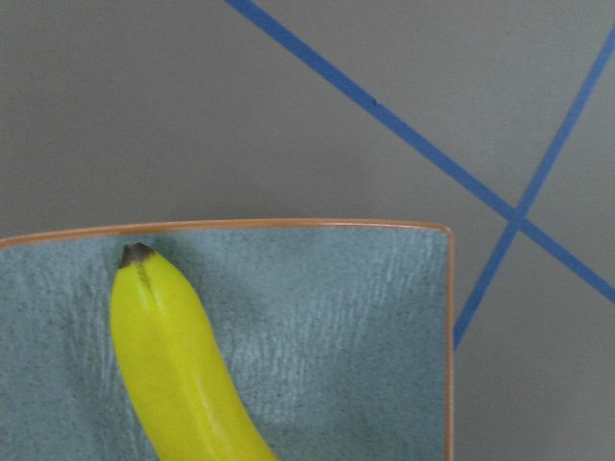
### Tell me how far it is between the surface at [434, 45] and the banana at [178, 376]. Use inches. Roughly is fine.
10

